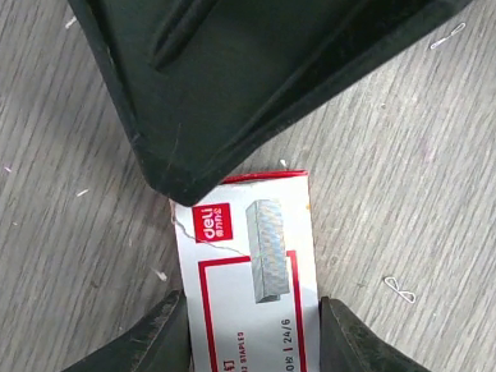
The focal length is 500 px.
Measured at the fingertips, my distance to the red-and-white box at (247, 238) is 1 in.
